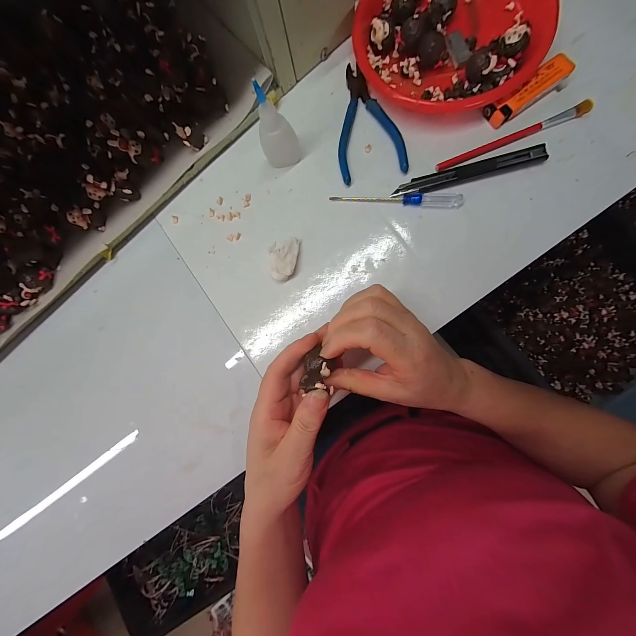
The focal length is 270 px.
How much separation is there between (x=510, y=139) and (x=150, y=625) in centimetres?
124.4

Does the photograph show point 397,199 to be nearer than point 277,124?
No

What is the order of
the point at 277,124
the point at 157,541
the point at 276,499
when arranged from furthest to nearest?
the point at 157,541
the point at 277,124
the point at 276,499

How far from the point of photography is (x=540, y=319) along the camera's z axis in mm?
651

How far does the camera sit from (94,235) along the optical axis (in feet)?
0.97

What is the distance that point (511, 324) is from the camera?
670 mm

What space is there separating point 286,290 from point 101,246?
20.9cm

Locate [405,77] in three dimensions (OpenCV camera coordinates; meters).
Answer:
(0.089, -0.244, 0.275)

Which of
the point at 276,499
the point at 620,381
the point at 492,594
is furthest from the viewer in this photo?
the point at 620,381

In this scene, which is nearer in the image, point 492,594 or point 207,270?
point 492,594

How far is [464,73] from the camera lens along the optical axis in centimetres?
26.0

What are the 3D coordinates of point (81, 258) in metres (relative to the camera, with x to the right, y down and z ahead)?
(-0.261, -0.066, 0.299)

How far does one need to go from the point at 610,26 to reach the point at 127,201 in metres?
0.52

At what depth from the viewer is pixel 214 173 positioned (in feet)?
0.98

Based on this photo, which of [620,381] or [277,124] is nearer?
[277,124]

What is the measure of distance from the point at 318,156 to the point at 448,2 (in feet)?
0.58

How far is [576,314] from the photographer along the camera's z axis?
2.063ft

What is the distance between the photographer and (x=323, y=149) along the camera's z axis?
0.940 feet

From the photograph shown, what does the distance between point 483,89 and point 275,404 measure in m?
0.34

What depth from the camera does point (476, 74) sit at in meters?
0.25

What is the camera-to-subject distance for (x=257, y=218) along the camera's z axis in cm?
29.2

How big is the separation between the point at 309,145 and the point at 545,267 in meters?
0.69

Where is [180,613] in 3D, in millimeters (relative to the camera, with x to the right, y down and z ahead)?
(-358, 771, 707)
